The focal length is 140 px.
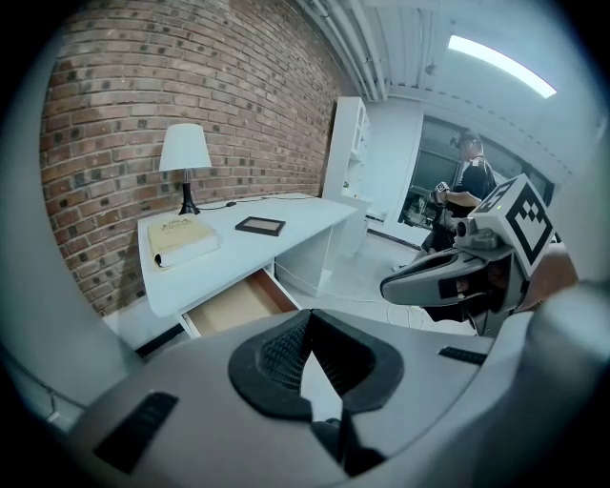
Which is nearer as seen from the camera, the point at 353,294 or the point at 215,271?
the point at 215,271

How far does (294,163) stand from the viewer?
119.7 cm

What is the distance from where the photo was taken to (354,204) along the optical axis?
159.8 centimetres

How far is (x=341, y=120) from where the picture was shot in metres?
1.314

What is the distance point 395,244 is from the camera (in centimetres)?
250.8

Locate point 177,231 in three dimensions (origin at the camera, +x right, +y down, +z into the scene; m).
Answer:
(-0.336, -0.029, 0.302)

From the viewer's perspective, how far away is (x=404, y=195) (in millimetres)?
2300

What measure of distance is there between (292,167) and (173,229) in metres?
1.105

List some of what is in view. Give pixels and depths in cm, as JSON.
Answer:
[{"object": "drawer", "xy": [233, 303], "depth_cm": 45.5}]

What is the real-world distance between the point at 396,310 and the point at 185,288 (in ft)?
4.841

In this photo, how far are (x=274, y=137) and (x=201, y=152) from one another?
657 millimetres

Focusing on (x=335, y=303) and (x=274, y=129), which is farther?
(x=335, y=303)

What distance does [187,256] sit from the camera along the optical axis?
27.3cm

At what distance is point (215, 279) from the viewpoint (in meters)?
0.257

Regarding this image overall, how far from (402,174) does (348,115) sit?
5.165 feet

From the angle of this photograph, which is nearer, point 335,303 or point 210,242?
point 210,242

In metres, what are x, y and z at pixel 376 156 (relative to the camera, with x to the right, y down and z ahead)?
(1.269, -1.553, 2.240)

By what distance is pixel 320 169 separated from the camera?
5.319 feet
